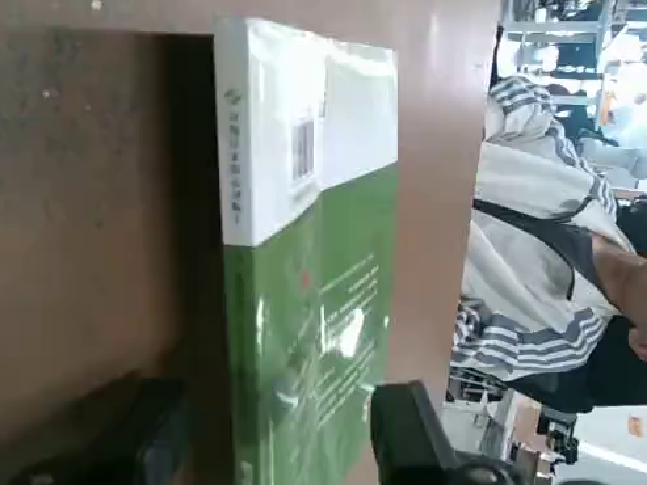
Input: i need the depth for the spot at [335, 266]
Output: 24.0 centimeters
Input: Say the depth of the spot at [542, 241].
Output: 89.6 centimeters
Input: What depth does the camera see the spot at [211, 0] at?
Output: 16.5 centimeters
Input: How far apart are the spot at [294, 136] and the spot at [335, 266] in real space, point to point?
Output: 8.7 centimeters
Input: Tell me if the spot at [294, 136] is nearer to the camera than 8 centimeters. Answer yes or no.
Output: No
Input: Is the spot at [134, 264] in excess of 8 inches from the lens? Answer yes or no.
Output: No
